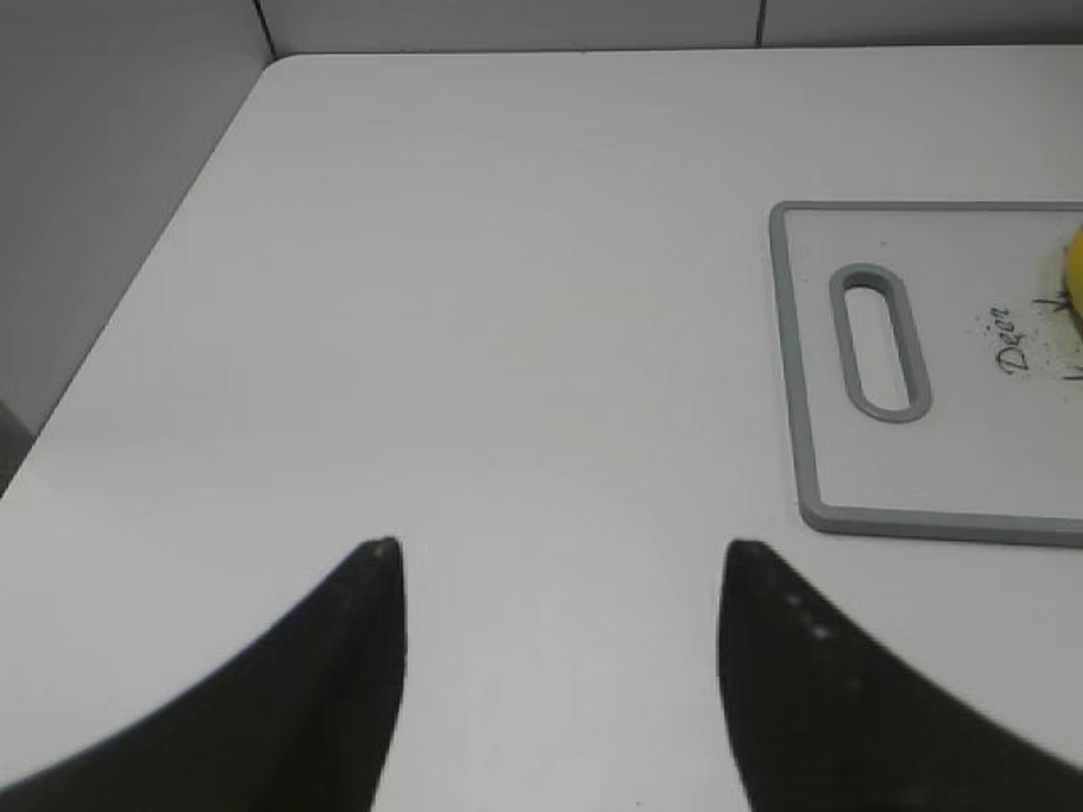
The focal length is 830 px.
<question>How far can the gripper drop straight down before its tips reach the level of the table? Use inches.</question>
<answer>9 inches</answer>
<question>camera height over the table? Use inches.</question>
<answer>13 inches</answer>
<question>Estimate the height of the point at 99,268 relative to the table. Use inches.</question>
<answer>1 inch</answer>
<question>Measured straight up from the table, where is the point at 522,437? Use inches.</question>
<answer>0 inches</answer>
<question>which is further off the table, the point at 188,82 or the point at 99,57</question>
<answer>The point at 99,57</answer>
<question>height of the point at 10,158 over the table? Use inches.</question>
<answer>4 inches</answer>
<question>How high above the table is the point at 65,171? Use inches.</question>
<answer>3 inches</answer>
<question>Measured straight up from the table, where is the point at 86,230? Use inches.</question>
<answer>2 inches</answer>
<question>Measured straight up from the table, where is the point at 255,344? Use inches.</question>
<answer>0 inches</answer>
